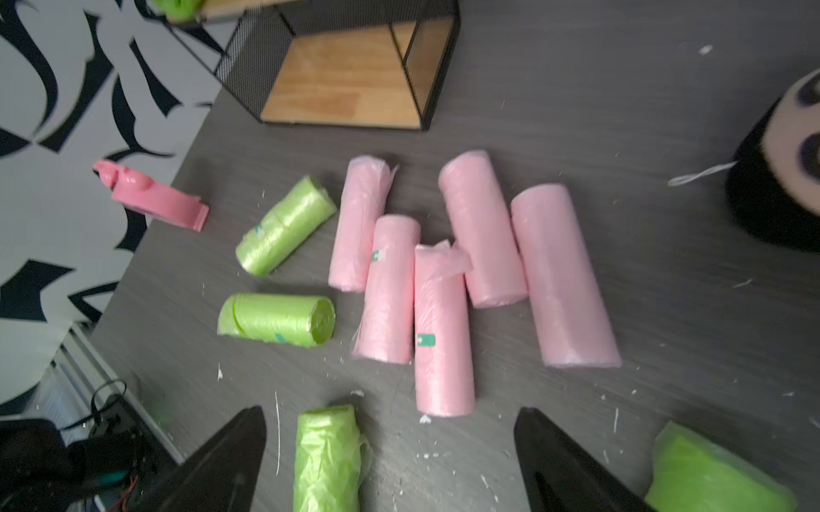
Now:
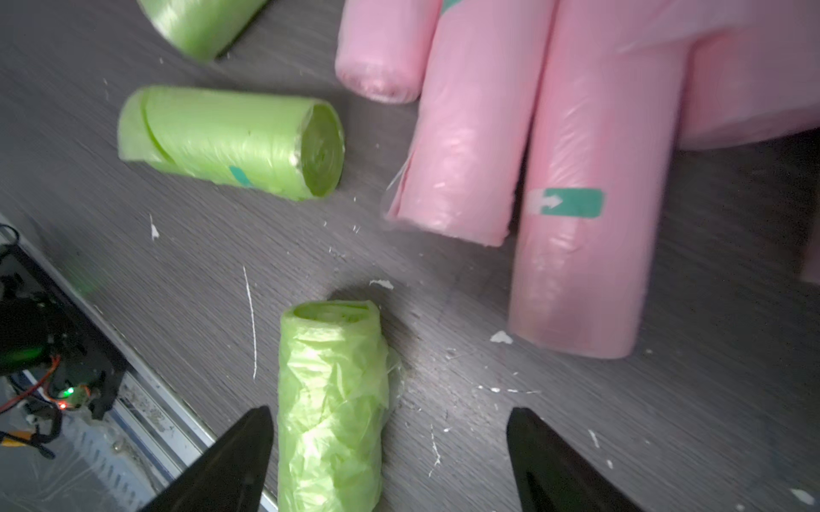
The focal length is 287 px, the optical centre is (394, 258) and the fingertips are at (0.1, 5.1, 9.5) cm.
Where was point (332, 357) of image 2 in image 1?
[325, 435]
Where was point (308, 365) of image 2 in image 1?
[311, 442]
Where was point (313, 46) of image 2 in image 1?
[319, 265]
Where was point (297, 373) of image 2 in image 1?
[305, 448]
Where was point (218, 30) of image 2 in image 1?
[272, 263]
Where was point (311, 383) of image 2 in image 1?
[313, 453]
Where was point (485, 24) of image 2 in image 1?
[385, 269]
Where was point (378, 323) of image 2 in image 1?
[353, 415]
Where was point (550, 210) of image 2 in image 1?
[420, 344]
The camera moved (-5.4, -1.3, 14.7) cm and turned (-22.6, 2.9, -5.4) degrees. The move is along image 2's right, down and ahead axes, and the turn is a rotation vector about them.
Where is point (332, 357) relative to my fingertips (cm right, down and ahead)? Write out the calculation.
Match in image 1: (325, 435)
Lens distortion: small, but non-square pixels can throw off triangulation
Depth ~ 14.1 cm
Right of the camera ~ -3.0 cm
Down from the camera ~ 4.5 cm
From the fingertips = (right, down, depth) - fingertips = (-3.0, 4.5, 14.1) - (0.1, 5.1, 9.5) = (-3.1, -0.6, 4.6) cm
Between the fingers? no
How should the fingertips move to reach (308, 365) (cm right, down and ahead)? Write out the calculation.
Match in image 1: (311, 442)
Lens distortion: small, but non-square pixels can throw off triangulation
Depth ~ 14.2 cm
Right of the camera ~ -4.3 cm
Down from the camera ~ 5.0 cm
From the fingertips = (right, down, depth) - fingertips = (-4.3, 5.0, 14.2) - (0.1, 5.1, 9.5) = (-4.4, -0.1, 4.7) cm
Between the fingers? no
